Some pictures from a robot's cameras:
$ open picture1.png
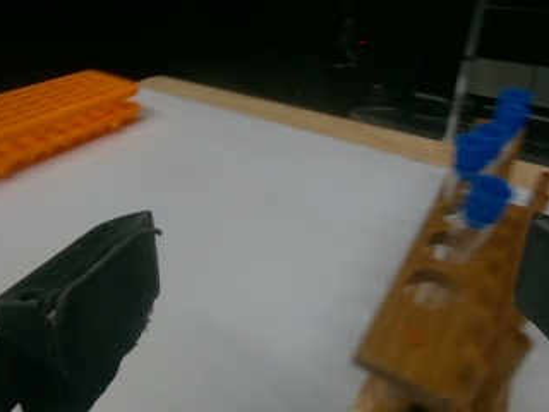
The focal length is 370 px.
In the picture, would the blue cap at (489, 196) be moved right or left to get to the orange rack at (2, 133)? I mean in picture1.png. left
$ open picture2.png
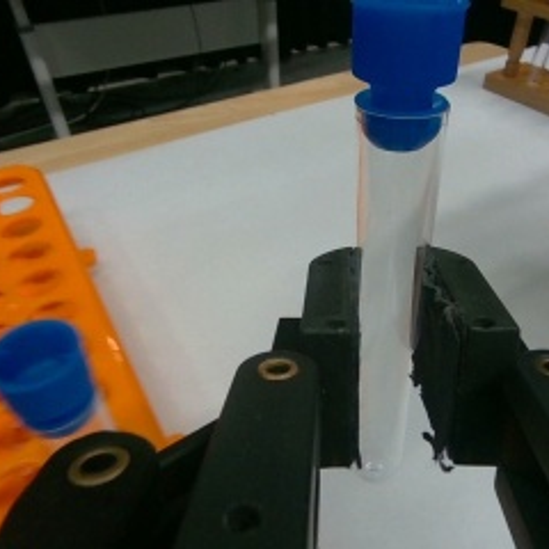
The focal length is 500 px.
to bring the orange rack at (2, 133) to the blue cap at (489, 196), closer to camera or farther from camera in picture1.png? closer
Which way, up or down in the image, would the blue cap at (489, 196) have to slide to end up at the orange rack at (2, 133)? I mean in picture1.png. up
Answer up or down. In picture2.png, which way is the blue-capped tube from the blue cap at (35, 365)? up
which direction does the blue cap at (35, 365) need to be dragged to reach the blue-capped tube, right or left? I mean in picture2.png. right
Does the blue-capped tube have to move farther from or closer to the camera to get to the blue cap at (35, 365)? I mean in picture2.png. farther
